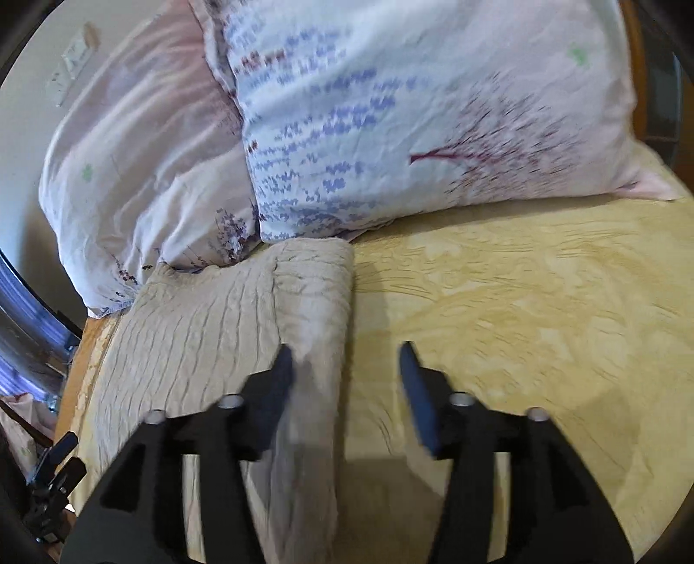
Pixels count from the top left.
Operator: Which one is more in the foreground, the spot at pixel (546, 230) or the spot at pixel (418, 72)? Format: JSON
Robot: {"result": "spot at pixel (418, 72)"}
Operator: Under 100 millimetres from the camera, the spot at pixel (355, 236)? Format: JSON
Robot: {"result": false}
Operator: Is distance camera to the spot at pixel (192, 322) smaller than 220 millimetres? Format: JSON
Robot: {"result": true}
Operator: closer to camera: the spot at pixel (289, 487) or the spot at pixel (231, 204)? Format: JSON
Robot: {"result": "spot at pixel (289, 487)"}
